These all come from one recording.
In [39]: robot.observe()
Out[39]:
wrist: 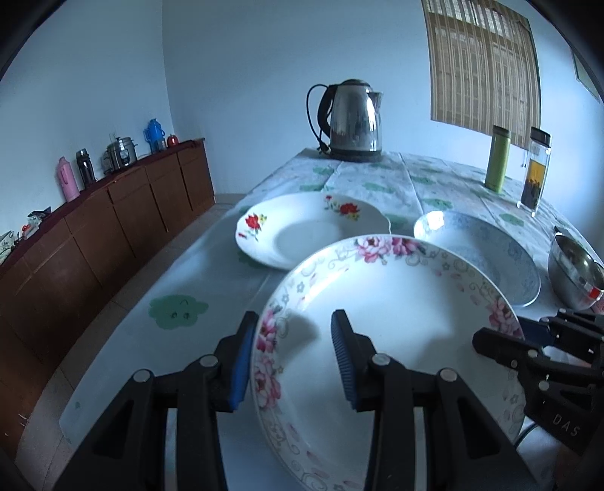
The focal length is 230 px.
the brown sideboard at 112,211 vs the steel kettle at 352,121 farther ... brown sideboard
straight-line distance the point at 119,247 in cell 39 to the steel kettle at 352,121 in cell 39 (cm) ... 171
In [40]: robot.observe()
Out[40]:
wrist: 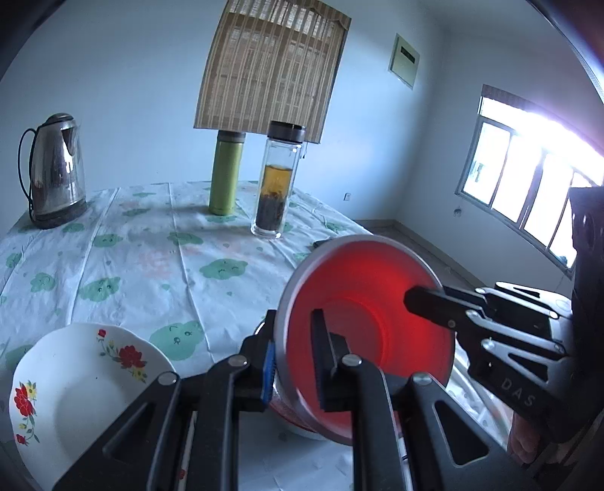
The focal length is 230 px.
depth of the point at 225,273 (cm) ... 32
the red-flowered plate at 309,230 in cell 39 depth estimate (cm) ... 29
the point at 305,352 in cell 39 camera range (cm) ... 12
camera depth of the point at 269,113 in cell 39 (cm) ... 172
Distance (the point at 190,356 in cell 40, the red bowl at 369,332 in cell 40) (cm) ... 17
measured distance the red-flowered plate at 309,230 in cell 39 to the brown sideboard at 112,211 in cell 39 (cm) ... 167
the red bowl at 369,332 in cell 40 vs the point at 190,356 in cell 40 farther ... point at 190,356 in cell 40
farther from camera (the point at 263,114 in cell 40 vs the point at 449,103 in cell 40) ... point at 449,103 in cell 40
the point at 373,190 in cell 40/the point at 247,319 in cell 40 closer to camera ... point at 247,319 in cell 40
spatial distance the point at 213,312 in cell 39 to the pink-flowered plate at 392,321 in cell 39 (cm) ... 15
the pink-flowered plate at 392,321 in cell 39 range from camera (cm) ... 14
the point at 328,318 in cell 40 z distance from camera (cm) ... 15
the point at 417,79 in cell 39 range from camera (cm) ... 118
